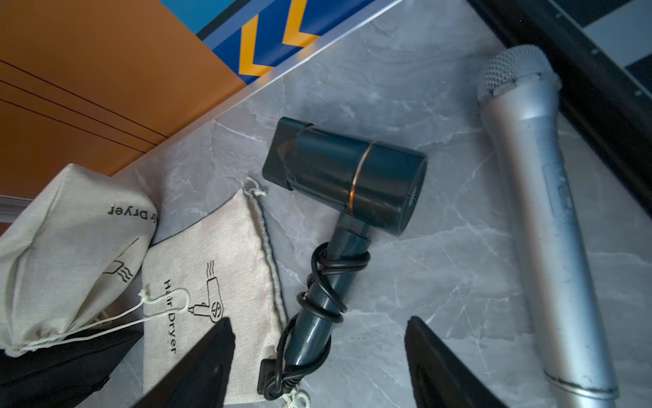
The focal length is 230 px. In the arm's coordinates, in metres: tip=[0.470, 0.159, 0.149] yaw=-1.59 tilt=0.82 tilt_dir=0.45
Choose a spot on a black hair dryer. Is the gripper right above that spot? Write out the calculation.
Black hair dryer: at (363, 176)
Going straight down, the gripper lands at: (383, 292)
Offset right in the picture ≈ 0.002 m
Offset up in the picture ≈ 0.084 m
Picture right, in the arm's axes = (cos(yaw), sin(yaw)) = (cos(-1.59), sin(-1.59)) = (-0.019, -1.000)
Picture up, in the arm's axes = (-sin(yaw), cos(yaw)) = (1.000, -0.019)
Move = offset right × picture right + offset up × picture up = 0.002 × (-0.019, -1.000) + 0.084 × (1.000, -0.019) = (0.084, -0.004) m
Target = tip + move = (0.470, 0.159) + (0.084, -0.004) = (0.554, 0.155) m
Length of the move = √(0.084² + (-0.004)²) = 0.084 m
Lined up (within 0.02 m)? 0.084 ≥ 0.02, so no
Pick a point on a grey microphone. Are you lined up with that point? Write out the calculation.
Grey microphone: at (519, 85)
Going straight down, the gripper lands at: (383, 292)
Offset right in the picture ≈ 0.108 m
Offset up in the picture ≈ 0.136 m
Picture right, in the arm's axes = (cos(yaw), sin(yaw)) = (cos(-1.59), sin(-1.59)) = (-0.019, -1.000)
Picture up, in the arm's axes = (-sin(yaw), cos(yaw)) = (1.000, -0.019)
Move = offset right × picture right + offset up × picture up = 0.108 × (-0.019, -1.000) + 0.136 × (1.000, -0.019) = (0.134, -0.111) m
Target = tip + move = (0.470, 0.159) + (0.134, -0.111) = (0.604, 0.048) m
Length of the move = √(0.134² + (-0.111)²) = 0.174 m
Lined up (within 0.02 m)? 0.174 ≥ 0.02, so no
